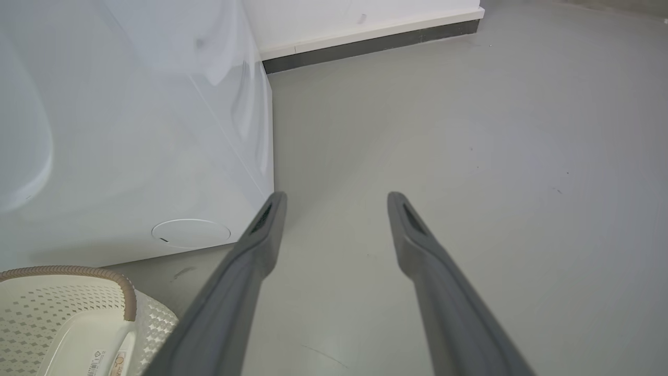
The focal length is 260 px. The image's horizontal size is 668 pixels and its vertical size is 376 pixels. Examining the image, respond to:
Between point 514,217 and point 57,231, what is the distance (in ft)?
2.42

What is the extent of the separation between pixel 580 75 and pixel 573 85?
61 mm

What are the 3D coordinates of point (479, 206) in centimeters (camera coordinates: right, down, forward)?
(27.9, 4.0, 48.9)

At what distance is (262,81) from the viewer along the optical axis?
687 millimetres

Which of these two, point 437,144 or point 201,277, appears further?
point 437,144

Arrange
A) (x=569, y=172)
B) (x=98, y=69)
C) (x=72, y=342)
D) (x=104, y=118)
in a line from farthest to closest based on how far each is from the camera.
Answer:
(x=569, y=172) → (x=72, y=342) → (x=104, y=118) → (x=98, y=69)

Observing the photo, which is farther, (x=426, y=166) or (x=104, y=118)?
(x=426, y=166)

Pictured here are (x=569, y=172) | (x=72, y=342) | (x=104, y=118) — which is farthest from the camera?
(x=569, y=172)

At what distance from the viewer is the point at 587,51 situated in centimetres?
72.4

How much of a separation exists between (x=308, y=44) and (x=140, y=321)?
2.614ft

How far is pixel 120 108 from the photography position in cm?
22.1

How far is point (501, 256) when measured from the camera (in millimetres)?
432

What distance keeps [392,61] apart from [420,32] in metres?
0.14

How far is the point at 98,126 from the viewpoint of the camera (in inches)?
9.08

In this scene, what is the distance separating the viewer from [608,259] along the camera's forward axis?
0.41m

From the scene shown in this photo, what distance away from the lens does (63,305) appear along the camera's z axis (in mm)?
420

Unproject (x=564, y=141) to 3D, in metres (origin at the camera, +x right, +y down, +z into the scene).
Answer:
(0.510, -0.097, 0.553)

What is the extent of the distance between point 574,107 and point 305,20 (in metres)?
0.74

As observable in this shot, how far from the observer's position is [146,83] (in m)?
0.21

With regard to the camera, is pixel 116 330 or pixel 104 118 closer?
pixel 104 118

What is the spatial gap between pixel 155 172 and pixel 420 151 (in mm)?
500

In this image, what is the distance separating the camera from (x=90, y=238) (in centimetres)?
38.3

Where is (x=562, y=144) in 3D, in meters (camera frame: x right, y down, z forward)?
(0.501, -0.089, 0.549)
